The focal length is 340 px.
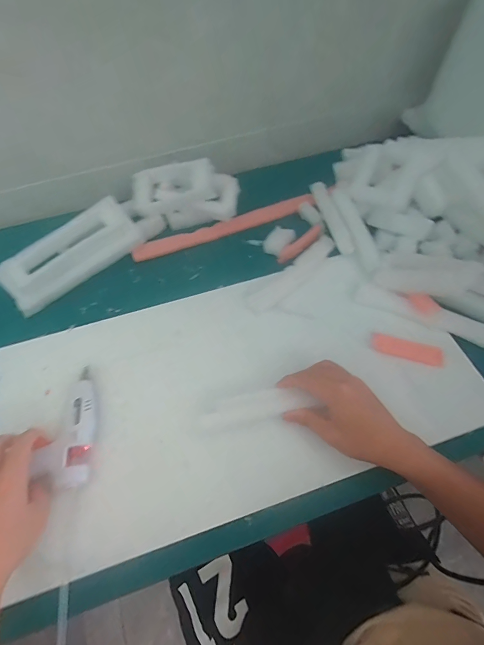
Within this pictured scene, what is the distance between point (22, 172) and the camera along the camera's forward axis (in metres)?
0.661

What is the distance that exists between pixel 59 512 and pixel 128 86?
674 mm

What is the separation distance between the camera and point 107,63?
0.594 metres

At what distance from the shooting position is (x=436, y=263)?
0.481 metres

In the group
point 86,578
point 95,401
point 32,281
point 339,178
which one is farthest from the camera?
point 339,178

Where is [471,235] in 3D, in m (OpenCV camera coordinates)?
(0.343, -0.129, 0.512)

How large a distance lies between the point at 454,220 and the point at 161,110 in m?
0.546

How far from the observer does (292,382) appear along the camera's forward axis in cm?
39.9

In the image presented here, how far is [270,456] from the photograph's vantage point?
396 millimetres

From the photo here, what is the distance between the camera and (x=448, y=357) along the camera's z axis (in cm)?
44.5

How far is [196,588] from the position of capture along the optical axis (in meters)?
0.434

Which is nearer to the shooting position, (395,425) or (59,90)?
(395,425)

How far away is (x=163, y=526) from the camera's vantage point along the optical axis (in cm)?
37.0

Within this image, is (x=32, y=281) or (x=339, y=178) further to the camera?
(x=339, y=178)

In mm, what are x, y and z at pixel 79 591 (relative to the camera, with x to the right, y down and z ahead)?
(-158, 262, 334)

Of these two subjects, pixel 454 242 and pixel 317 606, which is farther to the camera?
pixel 454 242

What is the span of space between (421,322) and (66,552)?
500 mm

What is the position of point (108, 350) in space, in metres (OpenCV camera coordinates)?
(-0.180, 0.038, 0.462)

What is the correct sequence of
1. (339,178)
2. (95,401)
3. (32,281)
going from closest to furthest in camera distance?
(95,401) → (32,281) → (339,178)

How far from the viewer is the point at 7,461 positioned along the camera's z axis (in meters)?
0.344

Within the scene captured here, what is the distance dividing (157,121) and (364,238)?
44.9 centimetres

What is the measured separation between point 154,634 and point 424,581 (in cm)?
79.3

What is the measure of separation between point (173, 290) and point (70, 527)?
0.334 m
